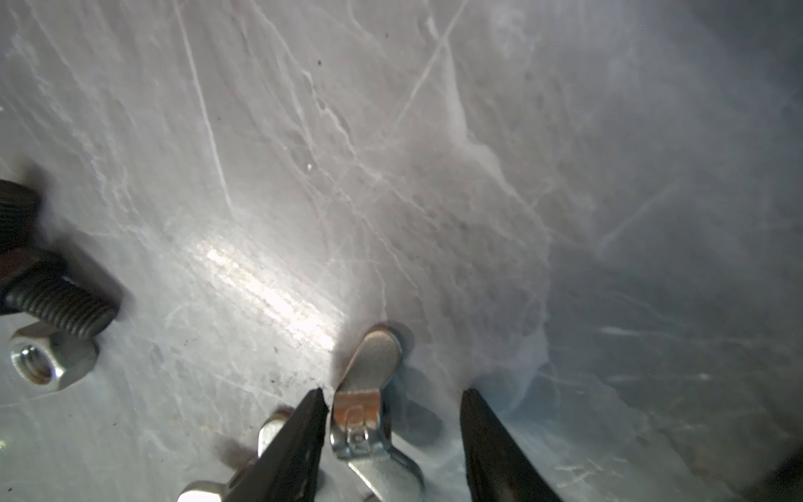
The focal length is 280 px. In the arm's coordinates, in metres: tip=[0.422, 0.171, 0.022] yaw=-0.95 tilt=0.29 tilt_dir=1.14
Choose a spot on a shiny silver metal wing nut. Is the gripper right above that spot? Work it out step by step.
Shiny silver metal wing nut: at (361, 421)
Going straight down, the gripper lands at: (389, 404)
Gap right in the image ~ -0.008 m
Gap up in the image ~ 0.001 m
Image right, in the arm's axes = (cos(yaw), sin(yaw)) = (cos(-0.95), sin(-0.95)) = (0.582, -0.813)
Image up, in the arm's axes = (-sin(yaw), cos(yaw)) = (0.813, 0.582)
Move = gap right * image right + gap up * image up = -0.008 * (0.582, -0.813) + 0.001 * (0.813, 0.582) = (-0.004, 0.007) m
New position = tip + move = (0.422, 0.171) + (-0.004, 0.007) = (0.418, 0.178) m
Length of the move = sqrt((-0.004)**2 + 0.007**2) = 0.008 m
Lined up (within 0.02 m)? 0.008 < 0.02, so yes
